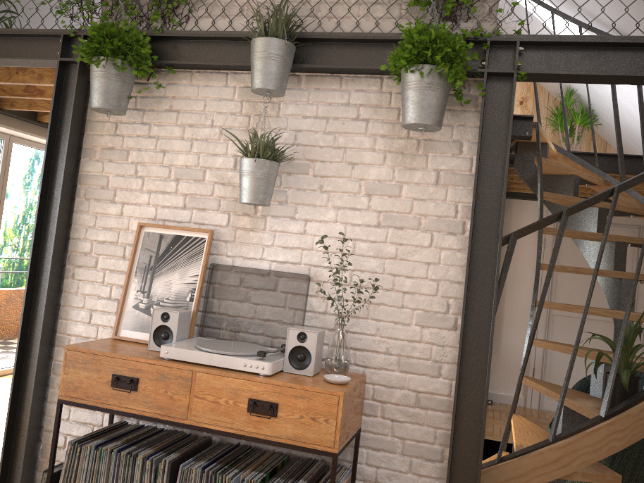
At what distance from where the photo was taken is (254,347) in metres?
2.82

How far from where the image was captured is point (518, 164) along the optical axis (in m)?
4.45

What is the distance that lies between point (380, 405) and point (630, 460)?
1.95 metres

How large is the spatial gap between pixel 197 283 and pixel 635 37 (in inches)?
88.4

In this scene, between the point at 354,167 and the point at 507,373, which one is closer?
the point at 354,167

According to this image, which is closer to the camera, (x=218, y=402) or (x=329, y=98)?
(x=218, y=402)

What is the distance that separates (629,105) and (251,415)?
15.6 ft

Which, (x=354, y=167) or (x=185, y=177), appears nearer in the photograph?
(x=354, y=167)

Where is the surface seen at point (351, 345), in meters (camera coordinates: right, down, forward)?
(0.13, 0.48, 2.89)

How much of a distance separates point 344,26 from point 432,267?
4.02 ft

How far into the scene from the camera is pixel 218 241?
3103mm

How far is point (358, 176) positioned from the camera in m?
2.92

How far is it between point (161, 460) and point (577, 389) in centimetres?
315

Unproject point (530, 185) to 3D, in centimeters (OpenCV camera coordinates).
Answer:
(149, -40, 442)

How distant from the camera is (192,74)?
126 inches

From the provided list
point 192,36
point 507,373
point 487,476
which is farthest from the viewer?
point 507,373

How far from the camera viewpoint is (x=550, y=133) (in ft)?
23.5

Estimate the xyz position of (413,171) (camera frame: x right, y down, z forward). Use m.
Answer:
(0.42, -0.32, 2.85)

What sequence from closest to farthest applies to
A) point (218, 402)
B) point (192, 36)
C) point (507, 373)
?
1. point (218, 402)
2. point (192, 36)
3. point (507, 373)

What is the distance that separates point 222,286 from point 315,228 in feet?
1.78

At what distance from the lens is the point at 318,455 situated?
2.91 m

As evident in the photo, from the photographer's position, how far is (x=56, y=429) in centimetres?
277

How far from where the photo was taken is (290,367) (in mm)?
2684
